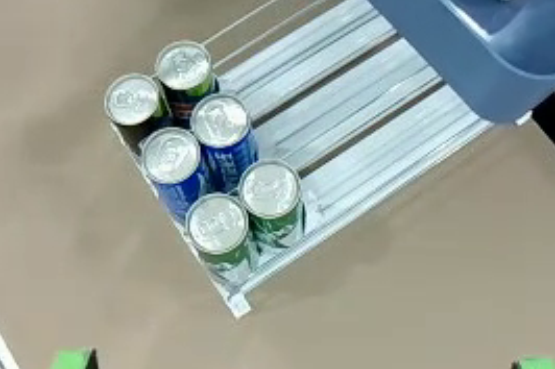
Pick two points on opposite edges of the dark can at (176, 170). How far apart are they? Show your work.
Actual size ≈ 4.6 cm
Opposite edges: (154, 184), (201, 156)
Size in pixels = √((201 − 154)² + (184 − 156)²) = 55 px
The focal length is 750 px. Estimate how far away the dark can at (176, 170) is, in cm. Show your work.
Distance = focal length × actual size / size in pixels = 750 × 4.6 / 55 = 62.7 cm
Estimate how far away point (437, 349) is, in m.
0.707
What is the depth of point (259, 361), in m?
0.710
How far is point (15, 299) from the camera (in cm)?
74.2
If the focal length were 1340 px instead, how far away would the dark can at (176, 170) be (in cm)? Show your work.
Distance = focal length × actual size / size in pixels = 1340 × 4.6 / 55 = 112.1 cm
